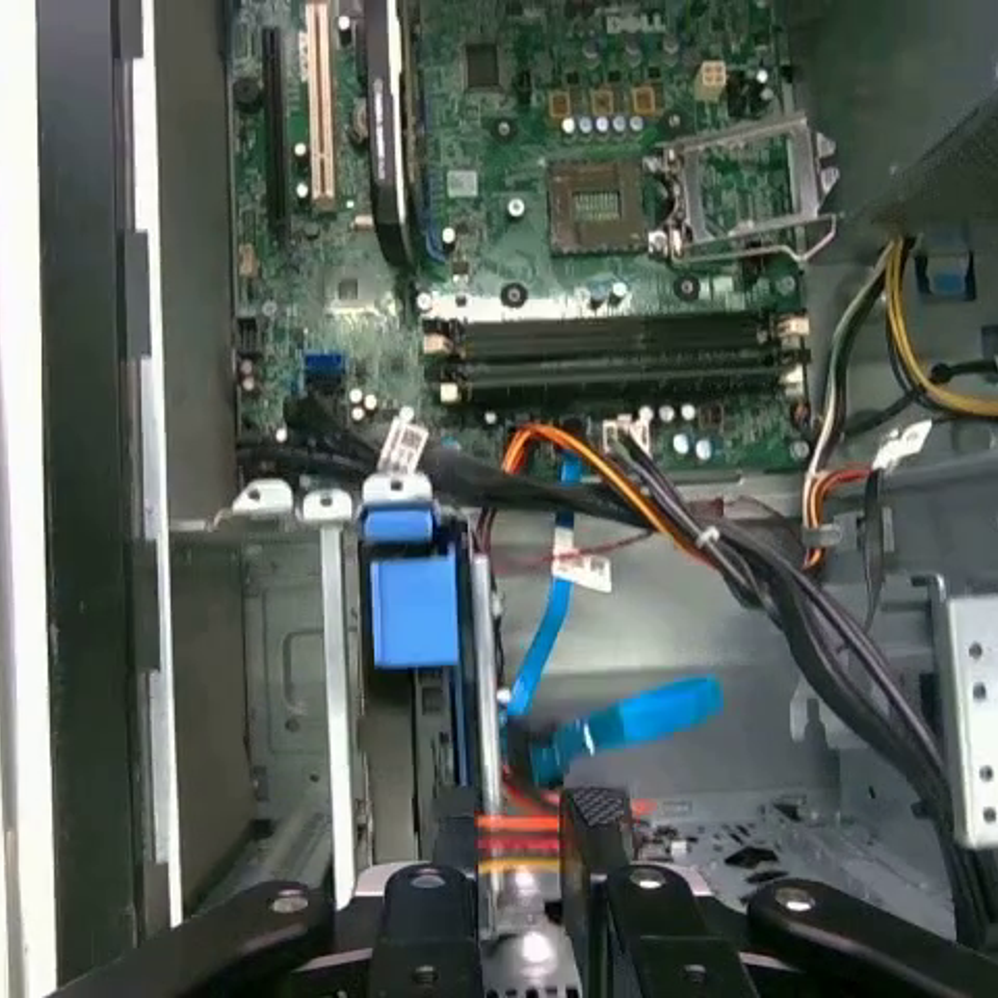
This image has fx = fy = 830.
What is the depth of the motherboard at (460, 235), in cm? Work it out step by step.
True span ≈ 25.0 cm
Edges: (235, 235), (828, 235)
Apparent span = 828 - 235 = 593 px
Depth = focal length × true span / apparent span = 830 × 25.0 / 593 = 35.0 cm
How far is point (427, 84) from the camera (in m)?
0.363
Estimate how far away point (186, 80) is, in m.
0.292
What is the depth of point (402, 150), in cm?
29.0
